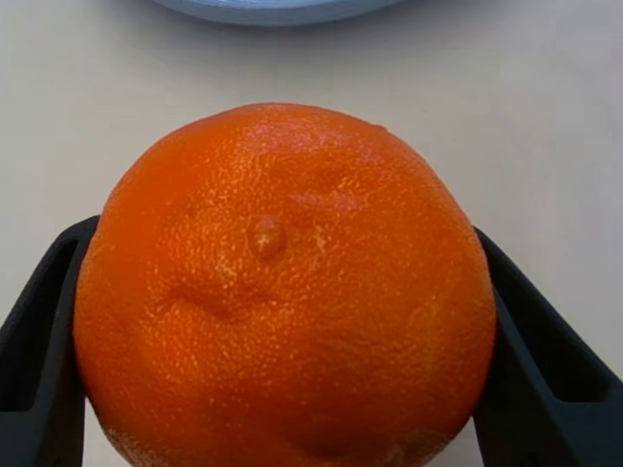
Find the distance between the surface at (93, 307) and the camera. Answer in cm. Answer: 8.0 centimetres
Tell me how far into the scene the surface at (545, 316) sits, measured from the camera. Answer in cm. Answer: 9.8 centimetres
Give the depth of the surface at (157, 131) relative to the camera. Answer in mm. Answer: 207 millimetres
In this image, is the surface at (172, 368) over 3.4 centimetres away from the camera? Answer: yes
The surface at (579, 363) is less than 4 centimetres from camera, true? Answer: no
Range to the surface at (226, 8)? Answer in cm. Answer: 20.1 centimetres
